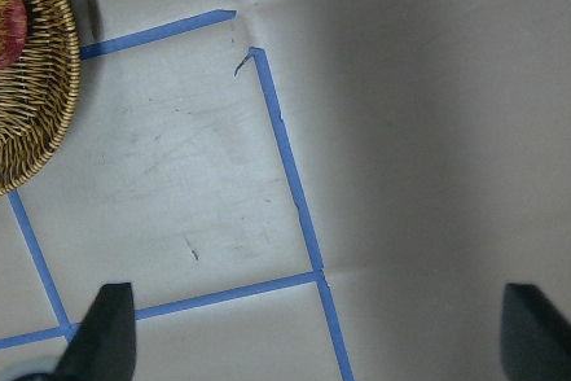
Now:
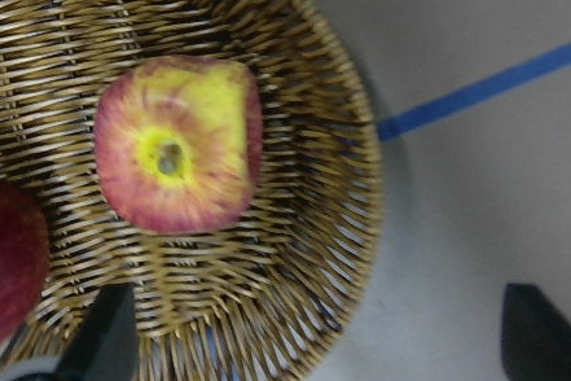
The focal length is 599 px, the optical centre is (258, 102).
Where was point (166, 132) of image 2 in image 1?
out of view
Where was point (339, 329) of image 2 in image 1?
[53, 151]
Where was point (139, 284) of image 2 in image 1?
out of view
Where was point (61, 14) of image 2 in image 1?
out of view
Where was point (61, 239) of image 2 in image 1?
out of view
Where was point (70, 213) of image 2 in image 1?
out of view
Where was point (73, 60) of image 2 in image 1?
out of view
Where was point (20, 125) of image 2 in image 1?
out of view
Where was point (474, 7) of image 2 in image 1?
out of view
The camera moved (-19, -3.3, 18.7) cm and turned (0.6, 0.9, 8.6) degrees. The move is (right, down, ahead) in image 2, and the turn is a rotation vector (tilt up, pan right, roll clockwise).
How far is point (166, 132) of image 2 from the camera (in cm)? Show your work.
Same point in image 1: out of view, so can't triangulate
Depth ≈ 21.3 cm
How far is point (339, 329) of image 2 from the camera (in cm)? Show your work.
Same point in image 1: (53, 151)
Lens distortion: small
With the camera's turn undone = (53, 151) rotated by (-0.6, -0.9, -8.6) degrees = (52, 189)
Parallax in x = 52 − 339 = -287 px
Pixels from centre = 52 − 258 = -206 px
Depth = (focal length × move right − pixels from centre × move ahead) / parallax = (599 × (-19) − (-206) × 18.7) / (-287) = (-11381 − (-3852.2)) / (-287) = -7528.8 / (-287) = 26.2 cm
